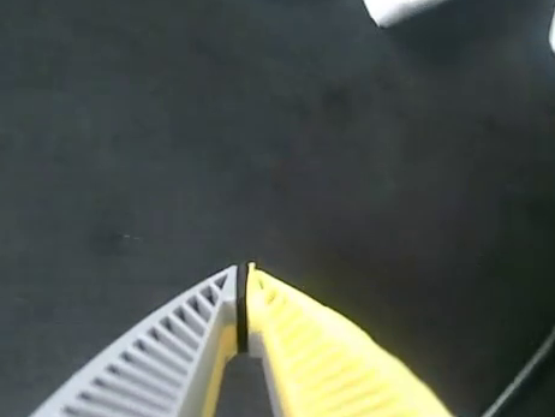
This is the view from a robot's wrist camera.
Q1. Give the depth of the point at (341, 252) relative to the camera.
1: 168 millimetres
2: 96 millimetres
A1. 1

Q2. Give the depth of the point at (275, 358) relative to the camera.
1: 202 millimetres
2: 102 millimetres
3: 52 millimetres
A2. 2

Q3. Give the depth of the point at (0, 123) relative to the camera.
1: 186 millimetres
2: 107 millimetres
A3. 1

Q4. Give the depth of the point at (213, 45) relative to the camera.
1: 190 millimetres
2: 357 millimetres
A4. 1

Q5. Give the depth of the point at (54, 272) relative to the camera.
1: 171 millimetres
2: 269 millimetres
3: 424 millimetres
A5. 1

Q6. Give the depth of the point at (445, 81) relative to the camera.
1: 182 millimetres
2: 695 millimetres
3: 356 millimetres
4: 1357 millimetres
A6. 1

Q7. Along the viewing direction, how far away is the point at (150, 393)?
1: 88 millimetres
2: 43 millimetres
A7. 1

Q8. What's the straight distance from the point at (445, 81) over to the point at (0, 123)?
1: 152 millimetres
2: 287 millimetres
A8. 1

